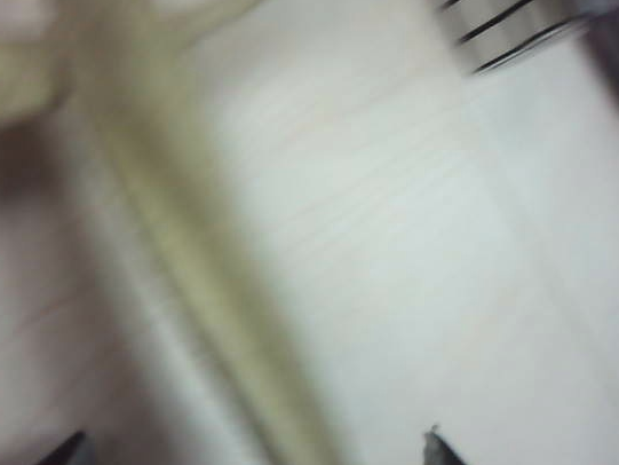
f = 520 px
Q1. Tell me the distance from the camera to the spot at 174,30.
A. 7 centimeters B. 15 centimeters
A1. B

Q2. I'm wondering how far the spot at 227,108 is from the spot at 279,225.
A. 2 centimeters B. 4 centimeters
A2. B

Q3. Of the spot at 175,363 and the spot at 338,198, which has the smaller depth?
A. the spot at 175,363 B. the spot at 338,198
A3. A

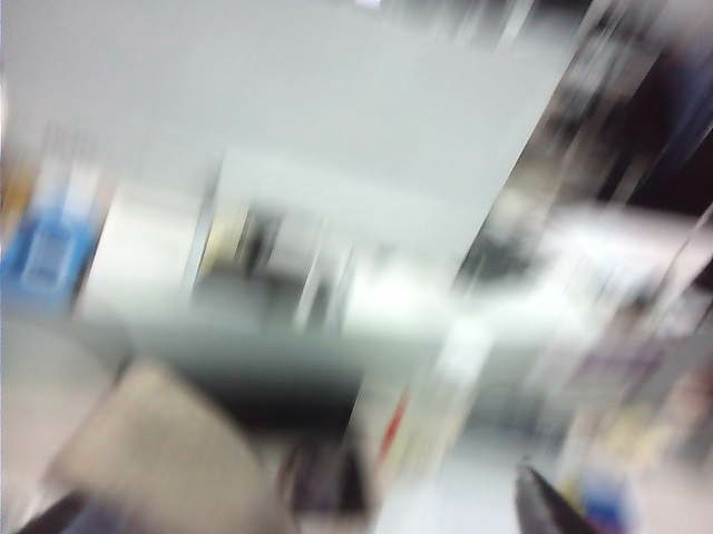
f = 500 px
Q4. Tell me the distance from the camera to the spot at 401,155.
A. 54 centimeters B. 27 centimeters
A4. A

Q5. I'm wondering how far the spot at 401,155 is from the spot at 441,127.
A. 5 centimeters B. 3 centimeters
A5. A

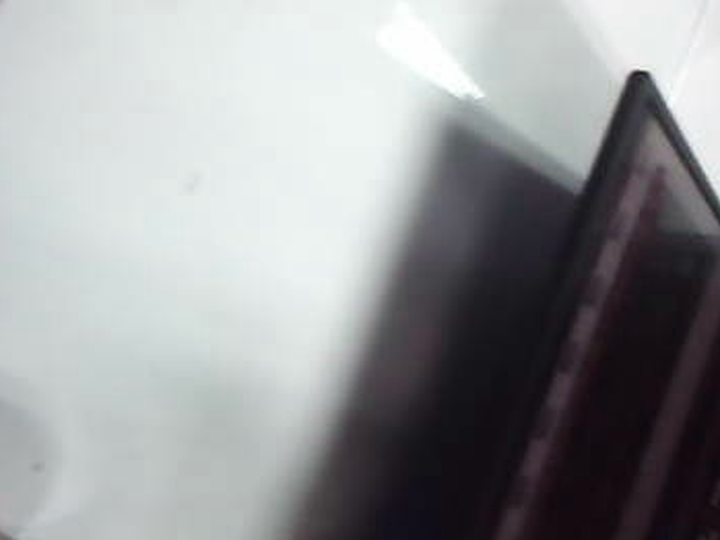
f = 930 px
Q6. Tell me the distance from the camera to the spot at 659,244.
A. 17 centimeters B. 32 centimeters C. 9 centimeters D. 61 centimeters
A6. B

Q7. I'm wondering how far the spot at 659,221 is from the spot at 659,244. No need to be exact.
A7. 1 centimeter

